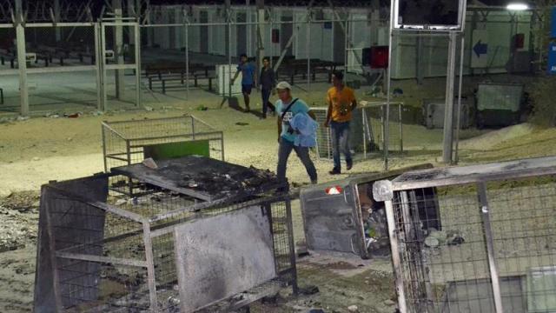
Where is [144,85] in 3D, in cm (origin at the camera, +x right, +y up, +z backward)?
(-412, 219, -2639)

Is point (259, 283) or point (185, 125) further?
point (185, 125)

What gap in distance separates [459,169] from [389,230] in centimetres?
65

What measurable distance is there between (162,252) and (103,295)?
1.35 meters

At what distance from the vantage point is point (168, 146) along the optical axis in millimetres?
11758

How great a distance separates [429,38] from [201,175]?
880 inches

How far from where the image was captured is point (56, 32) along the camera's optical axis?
3988 centimetres

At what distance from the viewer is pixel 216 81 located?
2445 cm

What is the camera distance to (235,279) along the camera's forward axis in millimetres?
6801

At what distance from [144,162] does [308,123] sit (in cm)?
456

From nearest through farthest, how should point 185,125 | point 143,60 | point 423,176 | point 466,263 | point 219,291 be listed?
point 423,176, point 219,291, point 466,263, point 185,125, point 143,60

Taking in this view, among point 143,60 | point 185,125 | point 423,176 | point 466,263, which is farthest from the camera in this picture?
point 143,60

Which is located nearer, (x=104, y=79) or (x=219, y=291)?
(x=219, y=291)

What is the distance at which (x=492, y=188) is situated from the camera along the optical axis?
1046cm

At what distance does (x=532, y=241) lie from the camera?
855cm

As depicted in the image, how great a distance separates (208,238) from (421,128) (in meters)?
13.4

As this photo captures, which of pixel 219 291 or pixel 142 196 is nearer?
pixel 219 291

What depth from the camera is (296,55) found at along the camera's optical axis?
34281 millimetres

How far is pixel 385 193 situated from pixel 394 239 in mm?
274

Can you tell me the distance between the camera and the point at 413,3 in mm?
12078

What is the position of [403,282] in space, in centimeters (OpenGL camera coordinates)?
(72, -72, -488)

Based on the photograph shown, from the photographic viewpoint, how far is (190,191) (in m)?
6.85

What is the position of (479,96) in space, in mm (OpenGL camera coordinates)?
(4502, 1346, -19047)
